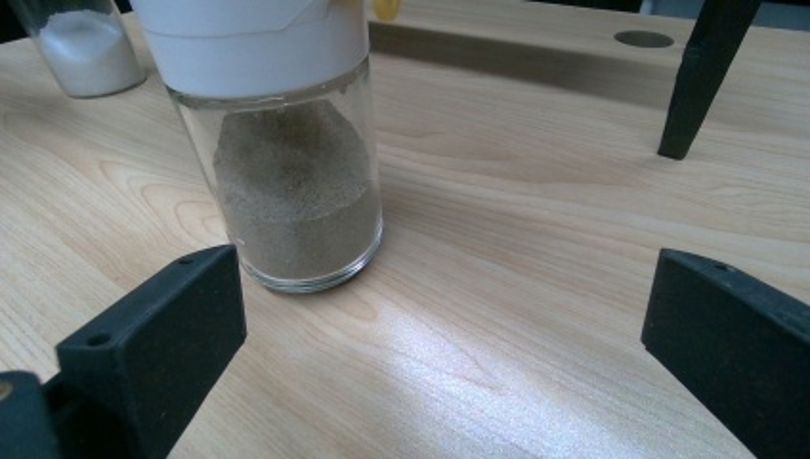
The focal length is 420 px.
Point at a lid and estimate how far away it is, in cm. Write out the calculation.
Location: (237, 48)
Edges: (149, 48), (367, 48)
Apparent size = 367 - 149 = 218 px
Physical size ≈ 5.5 cm
Depth = focal length * physical size / apparent size = 420 * 5.5 / 218 = 10.6 cm
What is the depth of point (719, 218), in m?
0.188
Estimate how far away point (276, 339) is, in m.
0.143
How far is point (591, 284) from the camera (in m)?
0.161
